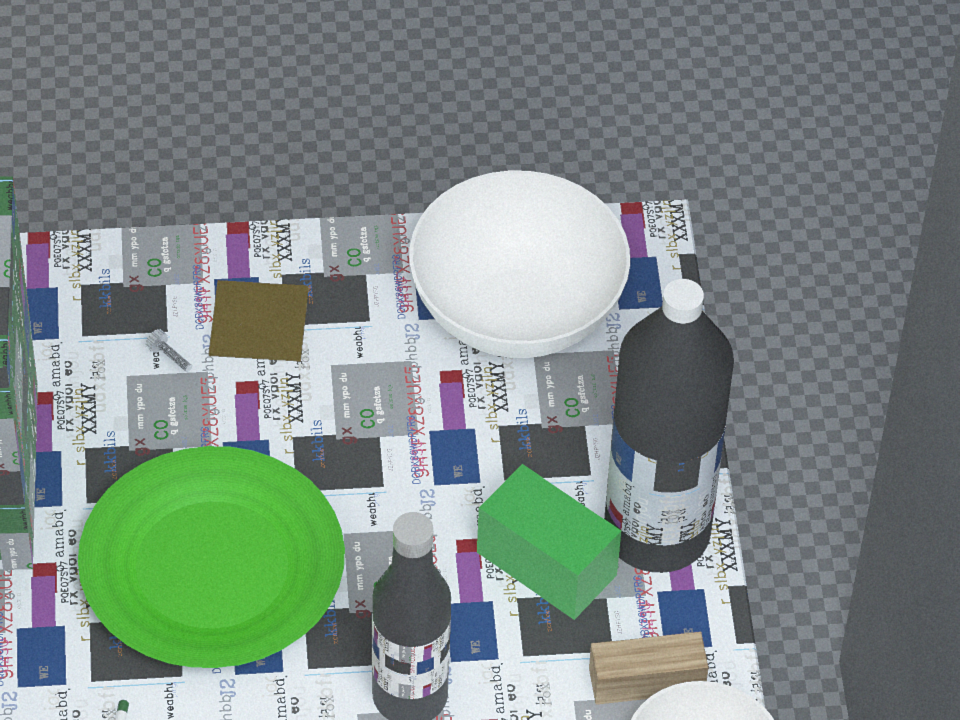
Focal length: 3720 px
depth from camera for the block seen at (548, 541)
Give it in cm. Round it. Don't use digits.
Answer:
two hundred ninety-five centimetres
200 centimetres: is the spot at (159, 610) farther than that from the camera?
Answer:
yes
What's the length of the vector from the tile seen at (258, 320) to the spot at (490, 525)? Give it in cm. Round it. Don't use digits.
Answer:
thirty-one centimetres
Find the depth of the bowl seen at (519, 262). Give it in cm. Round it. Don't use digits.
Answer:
three hundred nineteen centimetres
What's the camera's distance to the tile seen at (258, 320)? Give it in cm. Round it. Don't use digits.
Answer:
three hundred fifteen centimetres
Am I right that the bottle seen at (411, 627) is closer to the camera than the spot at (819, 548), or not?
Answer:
yes
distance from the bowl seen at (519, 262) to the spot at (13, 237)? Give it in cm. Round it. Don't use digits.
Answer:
fifty centimetres
